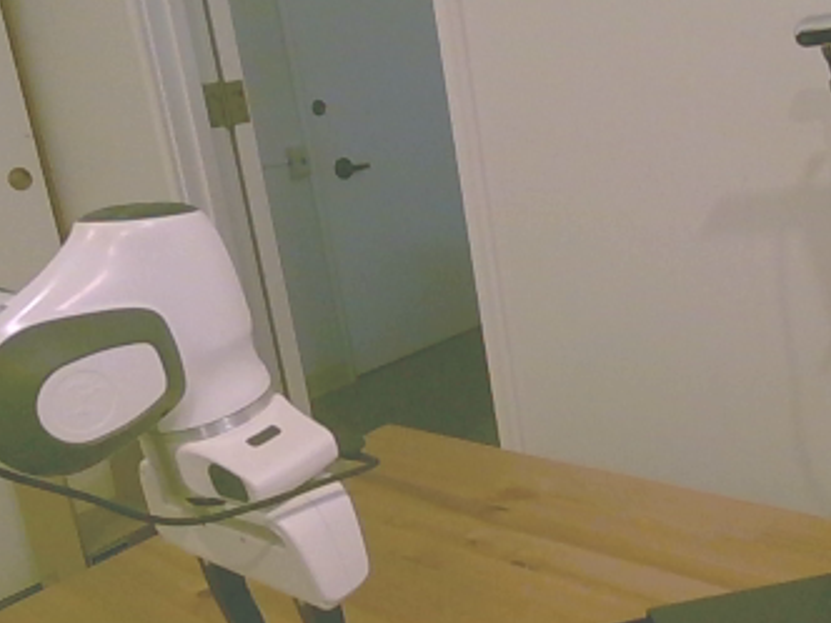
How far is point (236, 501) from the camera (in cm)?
59.9
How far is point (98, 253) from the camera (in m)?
0.548
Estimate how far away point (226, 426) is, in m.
0.598
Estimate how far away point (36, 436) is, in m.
0.505
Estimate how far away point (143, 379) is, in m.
0.539
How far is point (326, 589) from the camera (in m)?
0.593
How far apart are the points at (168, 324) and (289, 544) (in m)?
0.152
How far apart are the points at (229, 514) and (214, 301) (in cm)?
14.9
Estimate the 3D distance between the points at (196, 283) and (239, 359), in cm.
5.6
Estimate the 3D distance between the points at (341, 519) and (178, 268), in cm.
17.7
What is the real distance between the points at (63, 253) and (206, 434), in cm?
13.1
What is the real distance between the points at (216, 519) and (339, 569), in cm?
10.8
